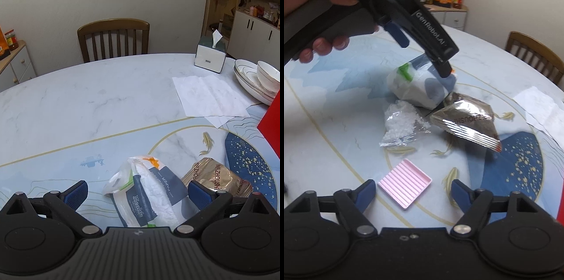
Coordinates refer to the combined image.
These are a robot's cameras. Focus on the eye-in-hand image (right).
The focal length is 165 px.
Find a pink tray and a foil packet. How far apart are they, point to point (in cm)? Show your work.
Pink tray: at (405, 184), depth ~ 17.1 cm
Foil packet: at (469, 123), depth ~ 17.9 cm
Offset in the image plane ~ 9.7 cm
Depth offset = 17.9 - 17.1 = 0.8 cm
Distance = sqrt(offset in the image plane**2 + depth offset**2) = sqrt(9.7**2 + 0.8**2) = 9.7 cm
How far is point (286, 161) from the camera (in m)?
0.17
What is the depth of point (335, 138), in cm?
20.1
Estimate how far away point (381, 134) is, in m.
0.21
